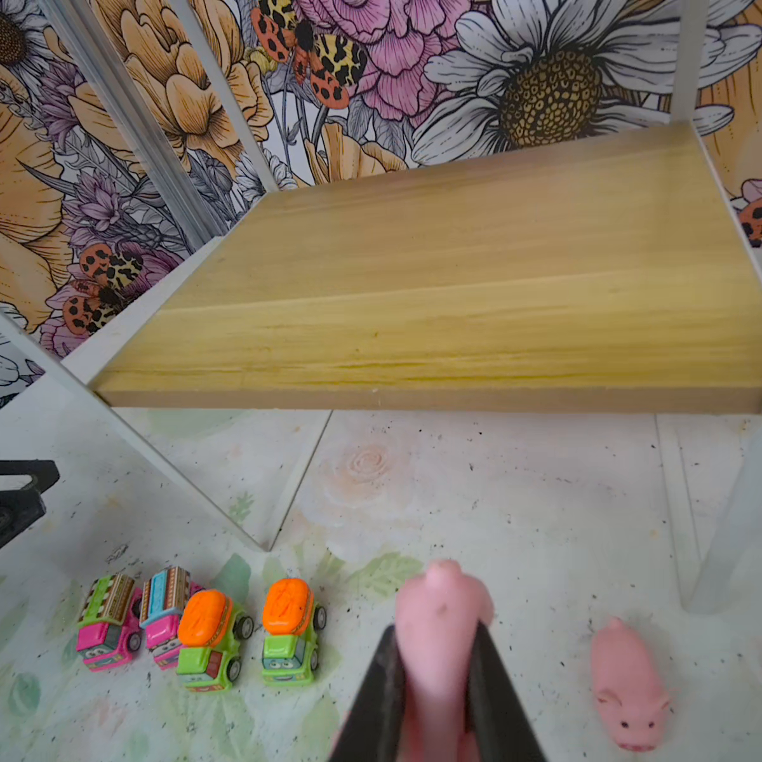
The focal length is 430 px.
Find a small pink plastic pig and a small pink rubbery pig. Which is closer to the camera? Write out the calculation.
Small pink plastic pig: at (630, 694), depth ≈ 19.6 cm
Small pink rubbery pig: at (443, 599), depth ≈ 8.7 cm
Comparison: 8.7 < 19.6
Closer: small pink rubbery pig
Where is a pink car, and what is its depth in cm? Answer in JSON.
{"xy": [109, 636], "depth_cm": 27.7}
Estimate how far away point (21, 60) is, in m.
0.56
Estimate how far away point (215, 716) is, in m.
0.26
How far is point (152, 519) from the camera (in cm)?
36.7
